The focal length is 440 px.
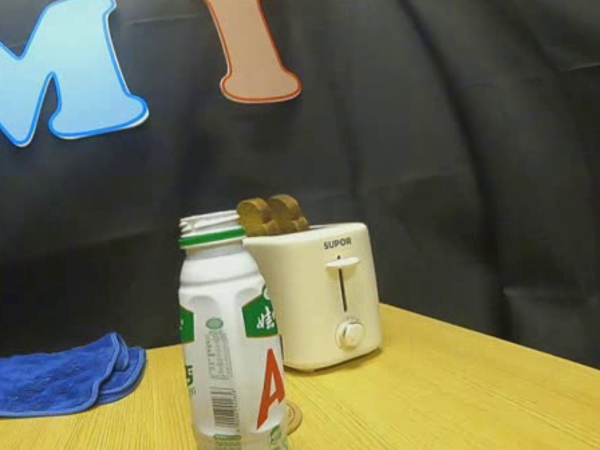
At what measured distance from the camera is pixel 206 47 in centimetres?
65.8

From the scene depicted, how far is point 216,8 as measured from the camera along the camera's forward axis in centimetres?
68.0

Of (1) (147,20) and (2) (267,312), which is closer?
(2) (267,312)

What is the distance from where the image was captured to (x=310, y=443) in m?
0.284

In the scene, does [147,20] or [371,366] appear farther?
[147,20]

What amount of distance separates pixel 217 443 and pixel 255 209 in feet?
1.133

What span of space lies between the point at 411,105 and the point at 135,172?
20.33 inches

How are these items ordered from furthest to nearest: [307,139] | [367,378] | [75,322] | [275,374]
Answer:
[307,139]
[75,322]
[367,378]
[275,374]

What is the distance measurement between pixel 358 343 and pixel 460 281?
38.3cm

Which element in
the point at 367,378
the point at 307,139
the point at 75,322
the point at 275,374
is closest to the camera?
the point at 275,374

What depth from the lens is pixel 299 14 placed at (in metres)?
0.750

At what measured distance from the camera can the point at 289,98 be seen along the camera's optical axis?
0.714 metres

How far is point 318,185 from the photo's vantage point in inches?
28.20

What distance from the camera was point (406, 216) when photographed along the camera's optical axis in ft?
2.458

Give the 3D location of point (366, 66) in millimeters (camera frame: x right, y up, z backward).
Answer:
(152, 330, -764)

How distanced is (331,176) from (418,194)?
163mm

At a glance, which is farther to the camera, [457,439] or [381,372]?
[381,372]

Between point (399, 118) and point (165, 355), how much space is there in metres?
0.603

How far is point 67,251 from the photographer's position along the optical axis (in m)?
0.538

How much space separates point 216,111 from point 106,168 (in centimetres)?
20.2

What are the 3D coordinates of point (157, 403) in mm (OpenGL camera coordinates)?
(-130, -200, -372)

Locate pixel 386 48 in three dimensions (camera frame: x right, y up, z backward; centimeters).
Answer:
(20.3, 37.8, -77.2)

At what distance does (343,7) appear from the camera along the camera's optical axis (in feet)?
2.531
